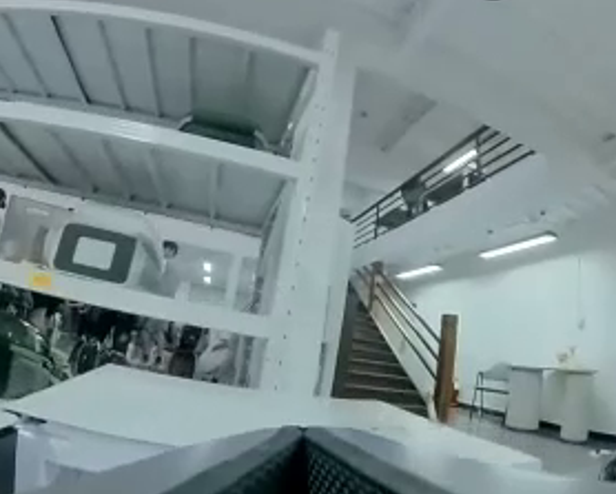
Point x=47, y=419 and point x=282, y=275 differ in depth, and the closer of them is point x=47, y=419.
Of point x=517, y=426 and point x=311, y=275, the one nearer the lens is point x=311, y=275.
The camera sees point x=222, y=218 at a depth of 136 centimetres.
Relative to the camera, point x=27, y=406 sits at a depth of 17 centimetres.
In this image, the depth of point x=499, y=222 is roughly 402 centimetres.
The estimated distance from point x=311, y=275 to point x=499, y=222 is 373 centimetres.
Point x=47, y=419 and point x=222, y=218 are 123 centimetres apart.
